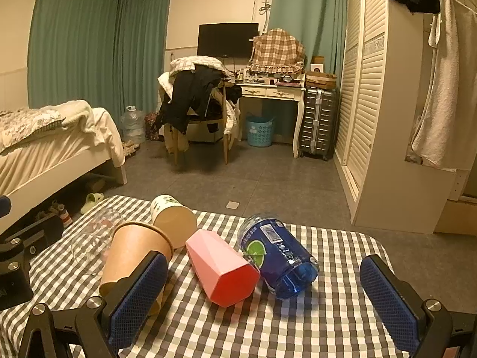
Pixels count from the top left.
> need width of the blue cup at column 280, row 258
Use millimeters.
59 millimeters
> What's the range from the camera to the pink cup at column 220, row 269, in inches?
8.9 inches
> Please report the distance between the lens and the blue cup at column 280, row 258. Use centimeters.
24.9 centimeters
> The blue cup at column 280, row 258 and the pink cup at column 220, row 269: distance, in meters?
0.068 meters
